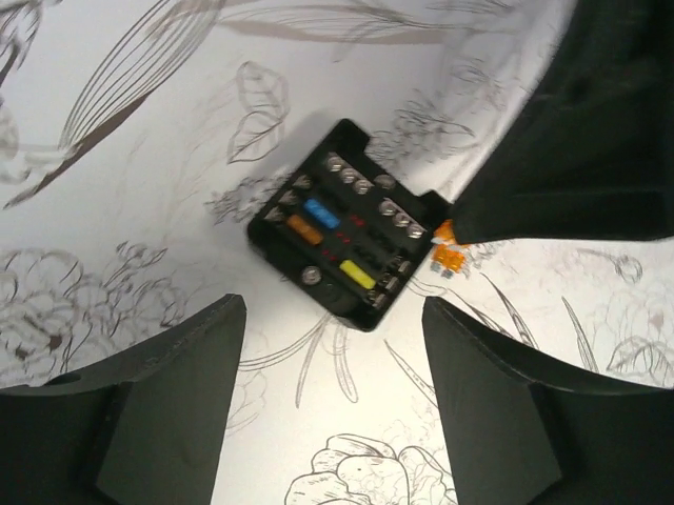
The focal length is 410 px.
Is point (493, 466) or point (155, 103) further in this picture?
point (155, 103)

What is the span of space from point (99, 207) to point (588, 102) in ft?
0.761

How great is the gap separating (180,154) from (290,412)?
161mm

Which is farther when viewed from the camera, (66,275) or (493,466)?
(66,275)

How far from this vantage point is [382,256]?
23.0cm

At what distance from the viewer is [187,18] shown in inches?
9.85

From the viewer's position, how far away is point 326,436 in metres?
0.235

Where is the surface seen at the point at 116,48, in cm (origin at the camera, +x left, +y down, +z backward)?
(13.0, -12.0, -23.9)

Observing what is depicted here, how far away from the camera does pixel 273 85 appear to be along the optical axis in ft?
0.840

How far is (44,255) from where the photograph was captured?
0.712ft

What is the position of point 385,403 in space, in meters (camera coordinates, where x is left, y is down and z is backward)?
(-0.029, 0.089, -0.244)

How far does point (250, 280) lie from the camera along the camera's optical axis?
23.7cm

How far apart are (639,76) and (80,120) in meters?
0.258

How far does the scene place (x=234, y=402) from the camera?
227mm

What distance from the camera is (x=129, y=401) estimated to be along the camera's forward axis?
68 mm

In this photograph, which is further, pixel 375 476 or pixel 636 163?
pixel 375 476

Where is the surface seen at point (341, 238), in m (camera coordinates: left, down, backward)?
(-0.002, -0.009, -0.226)

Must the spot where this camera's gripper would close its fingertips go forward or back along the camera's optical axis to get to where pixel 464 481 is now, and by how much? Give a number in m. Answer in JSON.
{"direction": "back", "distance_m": 0.047}

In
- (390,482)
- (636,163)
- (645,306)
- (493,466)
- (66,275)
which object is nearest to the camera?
(493,466)

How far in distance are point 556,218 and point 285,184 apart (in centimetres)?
12.8

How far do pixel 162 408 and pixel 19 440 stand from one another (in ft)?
0.107

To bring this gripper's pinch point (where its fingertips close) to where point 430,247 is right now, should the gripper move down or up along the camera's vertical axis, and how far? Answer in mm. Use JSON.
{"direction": "up", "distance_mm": 22}

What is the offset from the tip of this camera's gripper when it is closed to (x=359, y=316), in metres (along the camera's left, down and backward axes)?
(-0.018, 0.016, -0.074)

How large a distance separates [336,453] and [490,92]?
0.849 ft

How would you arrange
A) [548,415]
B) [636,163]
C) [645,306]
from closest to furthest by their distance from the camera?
[548,415] < [636,163] < [645,306]

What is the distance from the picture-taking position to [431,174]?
0.270 m

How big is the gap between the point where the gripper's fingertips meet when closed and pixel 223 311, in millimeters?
38
